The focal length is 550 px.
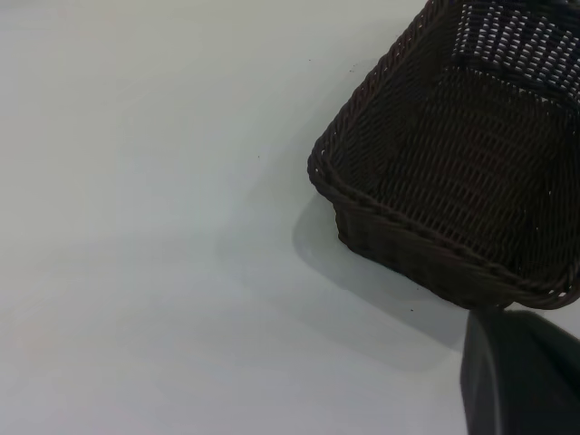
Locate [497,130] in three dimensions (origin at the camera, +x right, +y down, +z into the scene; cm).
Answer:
(19.1, -9.0, 53.1)

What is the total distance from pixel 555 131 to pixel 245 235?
31.0cm

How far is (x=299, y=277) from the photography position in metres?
0.46

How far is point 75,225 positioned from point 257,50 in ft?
0.83

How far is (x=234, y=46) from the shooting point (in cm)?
57.8

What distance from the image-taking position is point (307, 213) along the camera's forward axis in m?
0.49

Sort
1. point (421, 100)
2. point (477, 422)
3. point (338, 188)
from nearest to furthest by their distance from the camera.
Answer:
point (477, 422) → point (338, 188) → point (421, 100)

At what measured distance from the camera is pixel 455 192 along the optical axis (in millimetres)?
496

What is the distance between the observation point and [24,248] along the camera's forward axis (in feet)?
1.53

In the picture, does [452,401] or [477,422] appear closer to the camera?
[477,422]

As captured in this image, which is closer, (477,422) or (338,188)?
(477,422)

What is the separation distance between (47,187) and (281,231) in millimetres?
210

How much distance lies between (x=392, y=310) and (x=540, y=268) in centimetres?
11.4

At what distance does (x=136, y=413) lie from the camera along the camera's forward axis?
40.9cm

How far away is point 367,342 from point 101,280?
22.1cm

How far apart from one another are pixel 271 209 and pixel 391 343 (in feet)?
0.50

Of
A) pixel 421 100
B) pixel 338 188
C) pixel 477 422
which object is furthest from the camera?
pixel 421 100

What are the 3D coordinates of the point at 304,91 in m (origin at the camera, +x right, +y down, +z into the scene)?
(0.009, -0.133, 0.553)

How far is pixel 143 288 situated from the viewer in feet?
1.49

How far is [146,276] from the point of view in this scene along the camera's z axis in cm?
45.8

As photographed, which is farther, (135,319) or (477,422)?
(135,319)

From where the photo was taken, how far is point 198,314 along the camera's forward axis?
44.5 cm

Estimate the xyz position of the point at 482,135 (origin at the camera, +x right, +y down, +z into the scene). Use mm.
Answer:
(176, -84, 528)
